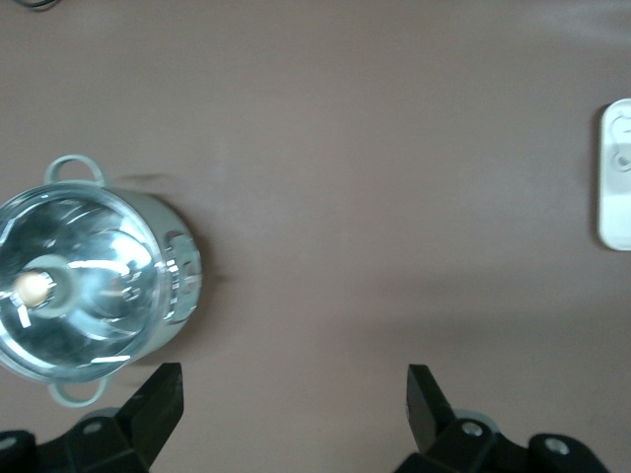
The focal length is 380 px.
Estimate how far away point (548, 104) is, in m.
0.568
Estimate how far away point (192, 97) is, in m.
0.582
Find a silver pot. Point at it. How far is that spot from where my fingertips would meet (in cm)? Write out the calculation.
Where the fingertips would meet: at (294, 385), depth: about 16.4 cm
Silver pot: at (102, 265), depth: about 54.1 cm
Ahead = object depth - fingertip depth = 54.1 - 16.4 = 37.7 cm
Right of the fingertips: about -29.8 cm
Down from the fingertips: about -2.7 cm
Straight-line distance = sqrt(ahead^2 + right^2 + down^2) = sqrt(37.7^2 + (-29.8)^2 + (-2.7)^2) = 48.1 cm
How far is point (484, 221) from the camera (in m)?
0.571
